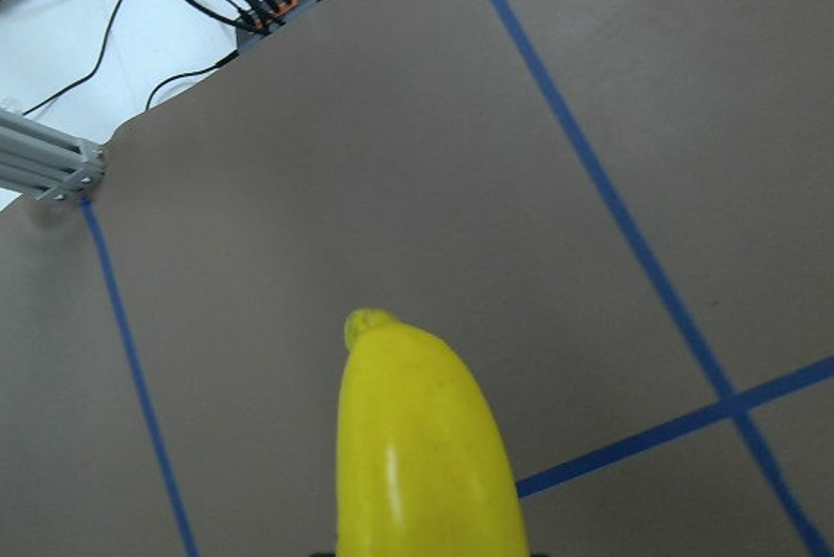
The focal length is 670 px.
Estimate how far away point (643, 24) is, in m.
0.451
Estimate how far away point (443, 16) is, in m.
0.511
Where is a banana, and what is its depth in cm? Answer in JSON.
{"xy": [466, 518], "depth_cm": 13.9}
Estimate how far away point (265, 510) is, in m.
0.493
